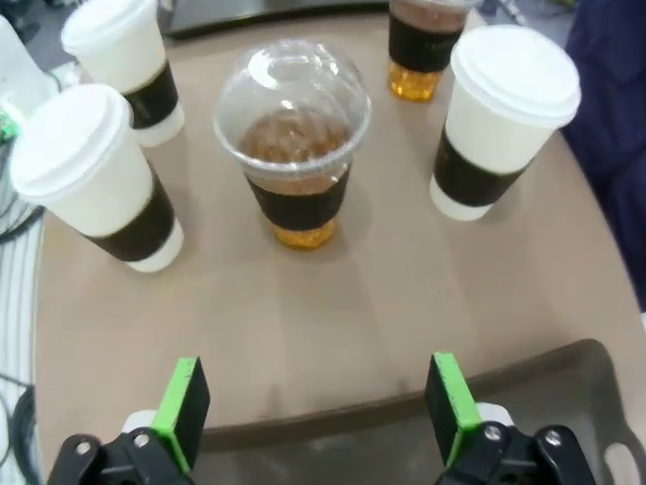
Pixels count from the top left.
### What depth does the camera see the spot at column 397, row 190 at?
Around 14.2 inches.

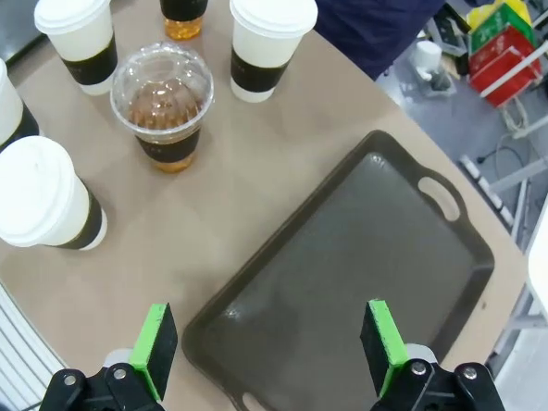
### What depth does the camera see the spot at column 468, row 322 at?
Around 16.1 inches.

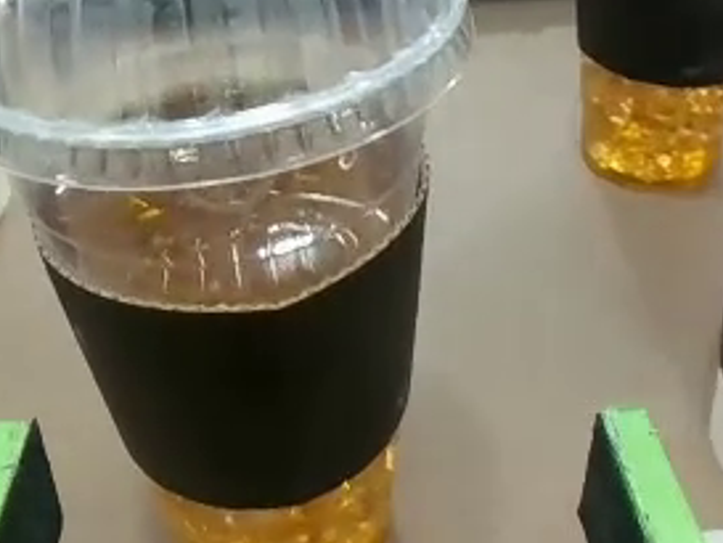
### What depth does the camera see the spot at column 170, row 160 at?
Around 4.8 inches.

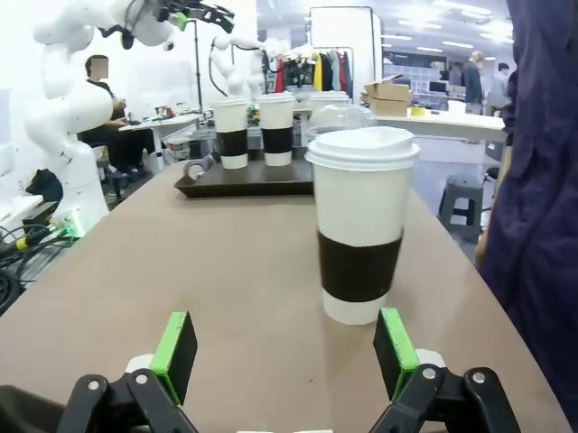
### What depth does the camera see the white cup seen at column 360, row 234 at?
Around 9.6 inches.

